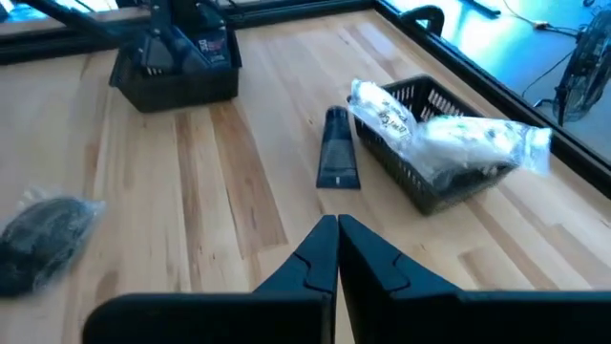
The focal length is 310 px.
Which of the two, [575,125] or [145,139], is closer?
[145,139]

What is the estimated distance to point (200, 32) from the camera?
1.733 ft

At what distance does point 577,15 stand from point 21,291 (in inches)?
142.53

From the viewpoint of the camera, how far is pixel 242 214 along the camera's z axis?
29.8cm

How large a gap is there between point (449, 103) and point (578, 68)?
1492 millimetres

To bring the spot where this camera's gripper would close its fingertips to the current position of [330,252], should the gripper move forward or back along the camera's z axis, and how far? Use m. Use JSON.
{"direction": "back", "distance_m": 0.034}

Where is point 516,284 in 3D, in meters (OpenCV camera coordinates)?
(0.167, 0.092, 0.250)

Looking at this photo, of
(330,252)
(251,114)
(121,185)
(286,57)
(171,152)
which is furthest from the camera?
(286,57)

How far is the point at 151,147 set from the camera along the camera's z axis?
0.359 m

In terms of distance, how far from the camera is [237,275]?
0.256 m

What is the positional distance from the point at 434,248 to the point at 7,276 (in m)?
0.353

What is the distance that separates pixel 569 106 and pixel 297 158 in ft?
5.536

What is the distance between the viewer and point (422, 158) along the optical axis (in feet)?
0.878

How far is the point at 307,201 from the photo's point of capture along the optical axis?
30.8 centimetres

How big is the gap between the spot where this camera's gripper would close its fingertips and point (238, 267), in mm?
180

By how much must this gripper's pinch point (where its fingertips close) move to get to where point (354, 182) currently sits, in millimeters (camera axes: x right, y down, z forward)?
(33, -7, 209)

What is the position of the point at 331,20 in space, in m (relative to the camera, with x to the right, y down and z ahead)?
(0.038, -0.288, 0.590)

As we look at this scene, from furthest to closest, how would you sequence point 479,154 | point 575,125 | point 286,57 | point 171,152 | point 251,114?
point 575,125 > point 286,57 > point 251,114 > point 171,152 > point 479,154

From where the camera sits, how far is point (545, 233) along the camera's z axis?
0.282 meters

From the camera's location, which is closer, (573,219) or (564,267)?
(564,267)

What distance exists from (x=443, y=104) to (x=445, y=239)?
15.9 cm

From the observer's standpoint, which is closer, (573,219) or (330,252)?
(330,252)

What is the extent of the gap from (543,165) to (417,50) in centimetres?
33.6

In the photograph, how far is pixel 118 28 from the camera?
1.691 ft

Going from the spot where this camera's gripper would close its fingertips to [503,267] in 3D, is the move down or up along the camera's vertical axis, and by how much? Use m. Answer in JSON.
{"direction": "down", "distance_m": 0.062}

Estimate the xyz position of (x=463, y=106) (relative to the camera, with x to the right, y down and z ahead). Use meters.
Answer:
(0.162, -0.069, 0.330)

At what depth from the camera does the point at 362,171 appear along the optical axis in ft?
1.095
